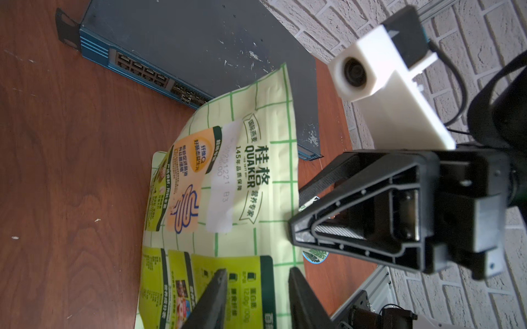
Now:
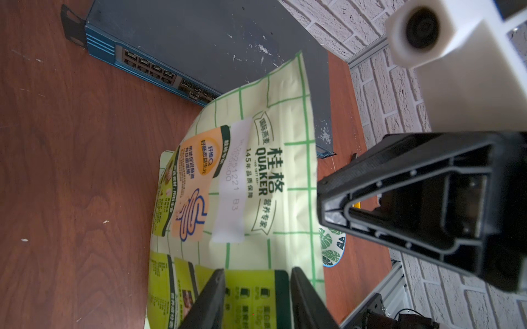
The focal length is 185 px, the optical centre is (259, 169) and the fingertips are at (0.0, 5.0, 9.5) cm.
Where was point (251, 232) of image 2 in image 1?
[239, 222]
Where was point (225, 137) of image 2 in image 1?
[217, 137]
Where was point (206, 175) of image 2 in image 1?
[199, 172]
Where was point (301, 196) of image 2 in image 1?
[284, 188]
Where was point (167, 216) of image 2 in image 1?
[160, 212]
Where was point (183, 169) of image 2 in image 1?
[177, 167]
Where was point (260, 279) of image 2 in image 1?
[247, 264]
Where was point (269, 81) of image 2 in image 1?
[257, 87]
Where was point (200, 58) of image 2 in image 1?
[192, 63]
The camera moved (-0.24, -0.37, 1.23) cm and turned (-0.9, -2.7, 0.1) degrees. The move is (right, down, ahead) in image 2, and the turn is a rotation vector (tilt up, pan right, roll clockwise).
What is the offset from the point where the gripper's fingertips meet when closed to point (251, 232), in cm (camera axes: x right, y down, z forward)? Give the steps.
Match in image 1: (239, 222)
Lens distortion: small, but non-square pixels can throw off triangulation
Estimated depth ≈ 9.2 cm
Right of the camera = (x - centre x) * depth / focal length = (251 - 259) * 9.2 / 185 = -0.4 cm
Down from the camera = (y - centre y) * depth / focal length = (232 - 169) * 9.2 / 185 = 3.1 cm
Offset = (right, down, depth) - fingertips = (-0.4, 3.1, 9.2) - (0.0, 5.0, 9.5) = (-0.4, -1.9, -0.3) cm
If I closed now, would that point be between the fingertips? no
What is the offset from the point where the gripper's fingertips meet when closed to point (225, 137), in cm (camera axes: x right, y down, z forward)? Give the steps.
Match in image 1: (217, 137)
Lens distortion: small
Without the rotation = (217, 137) rotated by (0.9, 2.7, -0.1) degrees = (226, 134)
Disparity in y = 134 - 137 = -3 px, too small to triangulate
Estimated depth ≈ 11.8 cm
Right of the camera = (x - centre x) * depth / focal length = (225 - 259) * 11.8 / 185 = -2.2 cm
Down from the camera = (y - centre y) * depth / focal length = (137 - 169) * 11.8 / 185 = -2.0 cm
Offset = (right, down, depth) - fingertips = (-2.2, -2.0, 11.8) - (0.0, 5.0, 9.5) = (-2.2, -7.0, 2.3) cm
If I closed now, would that point be between the fingertips? no
